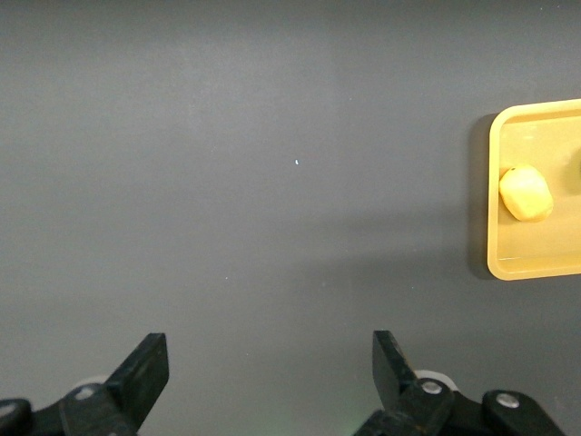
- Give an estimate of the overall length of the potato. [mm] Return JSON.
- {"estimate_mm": 86}
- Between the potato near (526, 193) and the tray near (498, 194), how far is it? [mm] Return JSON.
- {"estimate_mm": 46}
